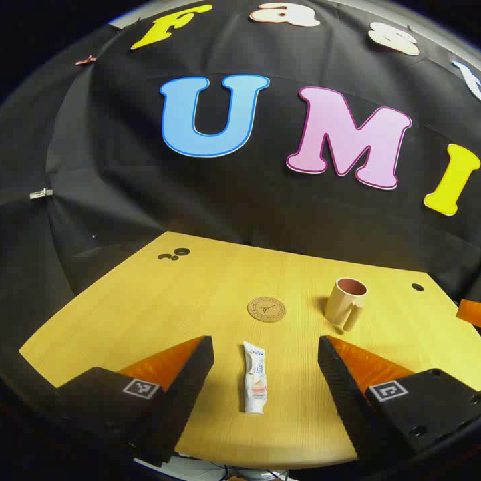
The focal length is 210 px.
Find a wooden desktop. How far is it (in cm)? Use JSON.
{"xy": [162, 307], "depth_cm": 42.0}
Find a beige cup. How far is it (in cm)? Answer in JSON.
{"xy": [346, 302], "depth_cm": 43.3}
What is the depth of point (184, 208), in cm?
71.1
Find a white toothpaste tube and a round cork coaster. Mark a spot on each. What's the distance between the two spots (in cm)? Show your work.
White toothpaste tube: at (255, 377), depth ~ 28.0 cm
Round cork coaster: at (266, 308), depth ~ 48.5 cm
Gap across the image ~ 7.1 cm
Depth gap = 48.5 - 28.0 = 20.5 cm
Straight-line distance = sqrt(gap across the image**2 + depth gap**2) = sqrt(7.1**2 + 20.5**2) = 21.7 cm
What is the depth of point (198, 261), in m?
0.626
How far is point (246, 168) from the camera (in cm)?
61.3
